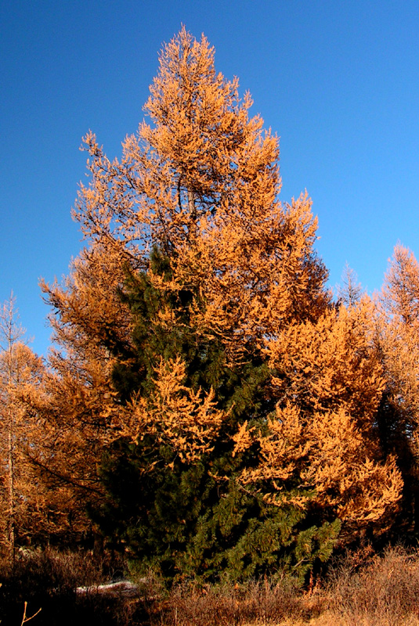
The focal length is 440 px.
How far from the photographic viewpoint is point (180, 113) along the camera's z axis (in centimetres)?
940

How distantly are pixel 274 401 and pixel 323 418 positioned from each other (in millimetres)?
1153

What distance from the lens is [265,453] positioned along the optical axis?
692 cm

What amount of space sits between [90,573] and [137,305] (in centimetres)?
479

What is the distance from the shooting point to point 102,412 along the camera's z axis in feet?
22.9

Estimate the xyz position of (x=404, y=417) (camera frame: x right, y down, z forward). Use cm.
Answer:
(578, 310, 1302)

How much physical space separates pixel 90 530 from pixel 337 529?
5.71 meters

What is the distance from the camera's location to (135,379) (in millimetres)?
7723

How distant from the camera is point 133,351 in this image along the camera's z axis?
8.32 meters

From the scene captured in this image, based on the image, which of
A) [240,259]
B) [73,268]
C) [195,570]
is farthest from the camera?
[73,268]

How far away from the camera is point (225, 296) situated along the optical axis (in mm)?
7590

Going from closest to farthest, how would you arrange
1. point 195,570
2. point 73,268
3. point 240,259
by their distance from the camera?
1. point 195,570
2. point 240,259
3. point 73,268

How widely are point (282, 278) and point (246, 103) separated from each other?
14.1 ft

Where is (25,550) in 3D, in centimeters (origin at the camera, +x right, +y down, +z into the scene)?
(-468, 604, 1116)

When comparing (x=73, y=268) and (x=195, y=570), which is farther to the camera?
(x=73, y=268)

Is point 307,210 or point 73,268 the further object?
point 73,268

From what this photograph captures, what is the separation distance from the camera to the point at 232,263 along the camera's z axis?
7.59 meters

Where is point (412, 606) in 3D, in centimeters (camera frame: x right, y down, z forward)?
(276, 400, 599)

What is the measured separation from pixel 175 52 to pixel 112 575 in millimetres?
11432

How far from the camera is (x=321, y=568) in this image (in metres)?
7.32

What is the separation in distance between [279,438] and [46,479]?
4223 mm

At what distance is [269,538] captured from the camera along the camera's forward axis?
21.1ft
